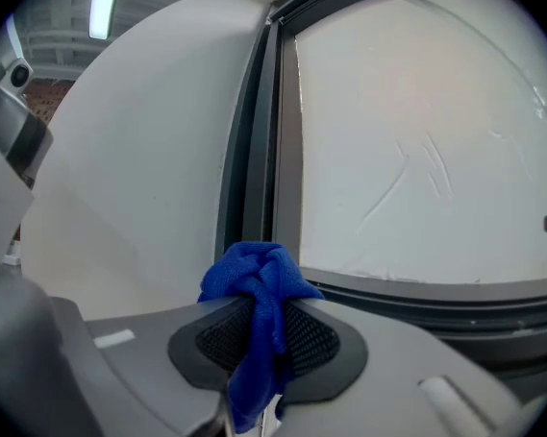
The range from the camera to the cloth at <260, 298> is 96 millimetres.
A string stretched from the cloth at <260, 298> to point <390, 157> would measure 203 millimetres.
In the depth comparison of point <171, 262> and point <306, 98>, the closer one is point <171, 262>.
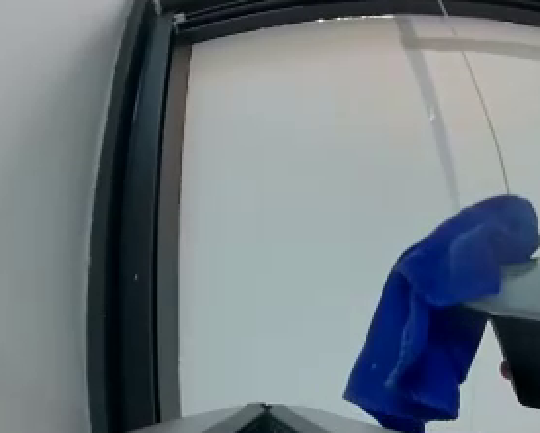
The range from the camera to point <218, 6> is 467 millimetres.
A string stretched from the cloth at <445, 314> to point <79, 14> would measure 575 millimetres.
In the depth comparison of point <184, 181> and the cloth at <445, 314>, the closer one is the cloth at <445, 314>.
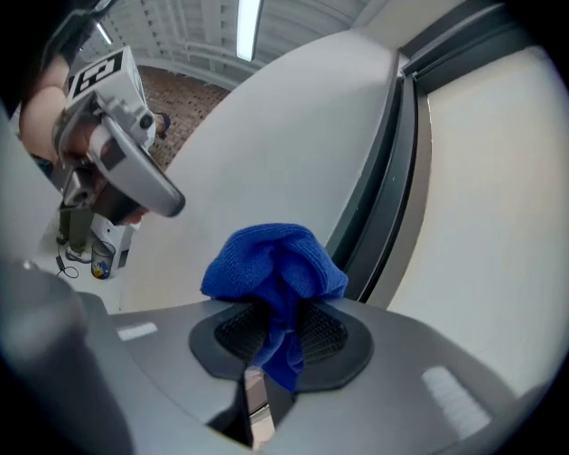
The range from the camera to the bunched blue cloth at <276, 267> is 88 millimetres.
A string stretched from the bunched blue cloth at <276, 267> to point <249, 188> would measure 144 millimetres.
